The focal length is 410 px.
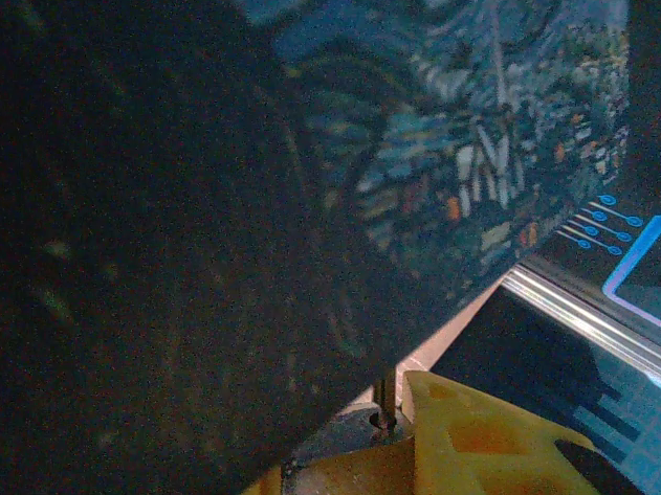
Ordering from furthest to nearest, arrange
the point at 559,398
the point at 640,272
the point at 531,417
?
1. the point at 559,398
2. the point at 640,272
3. the point at 531,417

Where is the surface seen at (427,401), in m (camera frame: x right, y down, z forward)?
(0.018, 0.028, 0.075)

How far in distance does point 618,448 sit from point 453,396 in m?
0.765

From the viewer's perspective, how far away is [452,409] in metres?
0.073

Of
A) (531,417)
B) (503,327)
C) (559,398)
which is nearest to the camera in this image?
(531,417)

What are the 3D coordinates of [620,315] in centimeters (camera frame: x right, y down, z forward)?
(49.2, 11.5, 68.4)

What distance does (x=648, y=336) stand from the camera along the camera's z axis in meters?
0.674

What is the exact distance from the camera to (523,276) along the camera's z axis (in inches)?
30.87

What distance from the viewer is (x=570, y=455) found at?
0.193 ft

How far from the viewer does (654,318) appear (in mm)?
633

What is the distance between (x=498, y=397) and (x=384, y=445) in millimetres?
733

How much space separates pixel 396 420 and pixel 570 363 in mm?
771

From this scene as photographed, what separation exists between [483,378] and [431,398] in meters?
0.738

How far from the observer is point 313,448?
77mm

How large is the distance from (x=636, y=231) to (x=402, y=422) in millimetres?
602

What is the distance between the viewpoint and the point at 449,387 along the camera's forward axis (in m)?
0.082

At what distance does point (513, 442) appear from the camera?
0.219 ft

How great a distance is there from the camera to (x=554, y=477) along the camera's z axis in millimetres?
55

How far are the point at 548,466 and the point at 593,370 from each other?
794 millimetres

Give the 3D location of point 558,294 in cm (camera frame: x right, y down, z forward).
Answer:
(42.3, 8.7, 74.9)

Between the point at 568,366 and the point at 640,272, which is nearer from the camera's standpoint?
the point at 640,272

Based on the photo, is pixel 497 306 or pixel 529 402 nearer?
pixel 529 402
